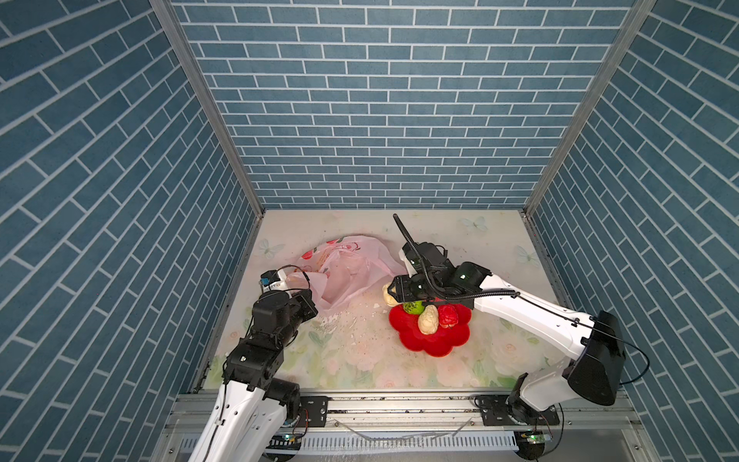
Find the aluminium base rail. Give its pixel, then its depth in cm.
(591, 436), 76.3 cm
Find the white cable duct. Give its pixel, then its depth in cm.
(486, 438), 71.8 cm
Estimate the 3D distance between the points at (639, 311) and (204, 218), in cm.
126.2
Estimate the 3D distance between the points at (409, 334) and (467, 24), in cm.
88.4
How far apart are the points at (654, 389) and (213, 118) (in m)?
1.450
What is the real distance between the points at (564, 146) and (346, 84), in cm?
78.2
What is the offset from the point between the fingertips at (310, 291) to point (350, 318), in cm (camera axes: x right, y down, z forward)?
8.7, 12.0, 16.2
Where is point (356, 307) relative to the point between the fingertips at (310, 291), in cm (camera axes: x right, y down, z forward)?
10.5, 9.2, 18.7
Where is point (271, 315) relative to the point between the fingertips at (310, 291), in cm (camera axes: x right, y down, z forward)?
-1.3, 0.0, -23.4
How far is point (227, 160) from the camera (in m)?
1.036
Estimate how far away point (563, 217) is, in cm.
105.2
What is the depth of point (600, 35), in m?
0.775
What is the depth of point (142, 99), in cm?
66.0
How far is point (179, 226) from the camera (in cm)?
78.4
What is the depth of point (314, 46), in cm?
78.6
